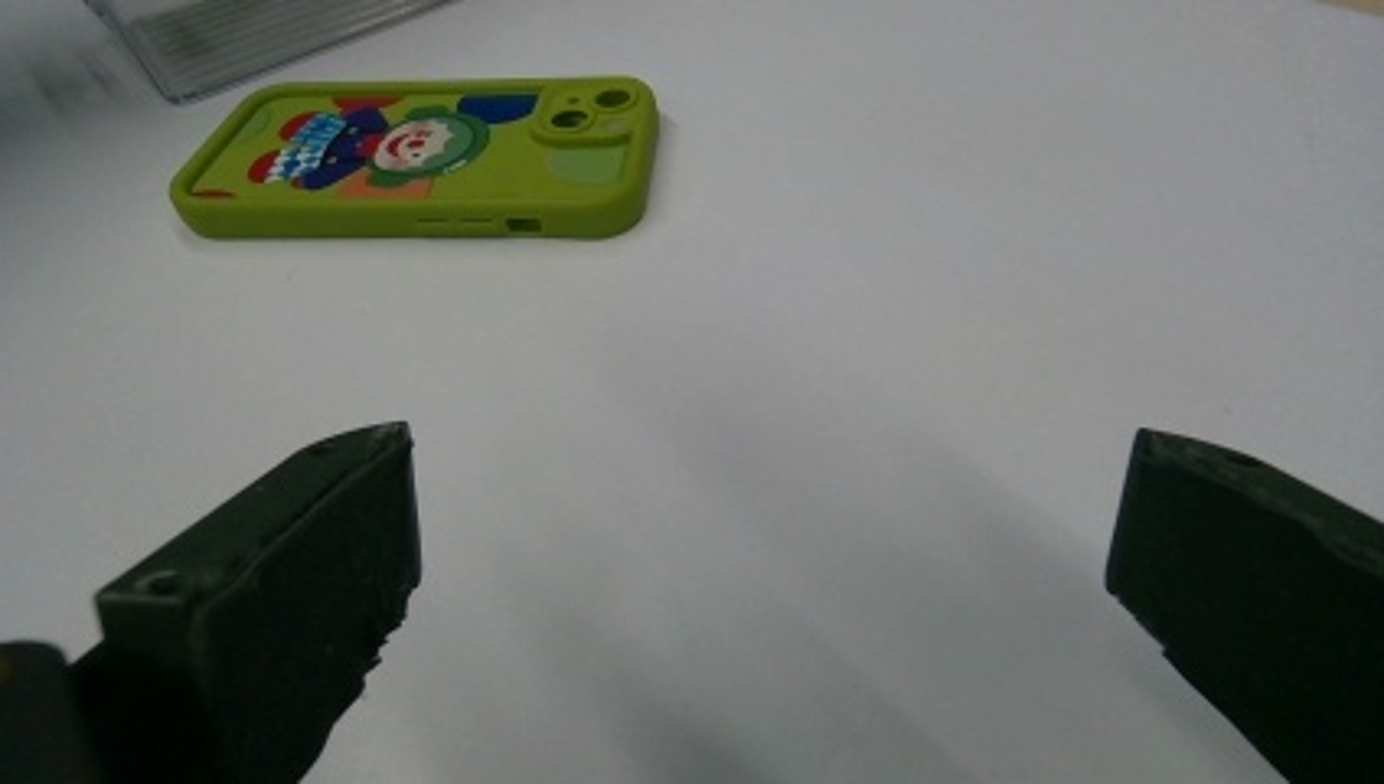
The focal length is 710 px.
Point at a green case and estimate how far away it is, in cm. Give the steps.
Pixel: (501, 155)
Edges: (194, 156), (651, 156)
Span in the image = 651 − 194 = 457 px
Physical span ≈ 15.3 cm
Depth = focal length × physical span / span in the image = 710 × 15.3 / 457 = 23.8 cm
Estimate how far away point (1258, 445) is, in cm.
16.1
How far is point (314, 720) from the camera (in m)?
0.066
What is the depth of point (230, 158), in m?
0.238
